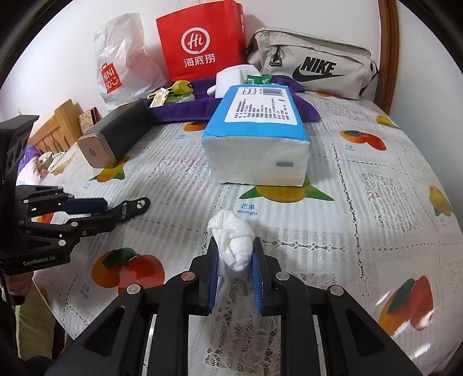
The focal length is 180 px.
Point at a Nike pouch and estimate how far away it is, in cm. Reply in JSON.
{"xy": [312, 66], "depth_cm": 32.5}
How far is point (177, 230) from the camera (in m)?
0.15
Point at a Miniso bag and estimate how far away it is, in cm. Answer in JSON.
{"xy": [116, 69], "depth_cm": 33.3}
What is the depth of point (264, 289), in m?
0.07
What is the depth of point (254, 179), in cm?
16.6
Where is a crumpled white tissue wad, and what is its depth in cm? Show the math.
Pixel: (233, 243)
Opposite edges: (217, 246), (254, 237)
Span in pixels = sqrt((254 - 217)^2 + (246 - 237)^2) = 38 px
True span ≈ 2.3 cm
Depth = focal length * true span / span in pixels = 180 * 2.3 / 38 = 10.9 cm
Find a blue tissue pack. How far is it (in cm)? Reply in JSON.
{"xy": [257, 139], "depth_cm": 13.2}
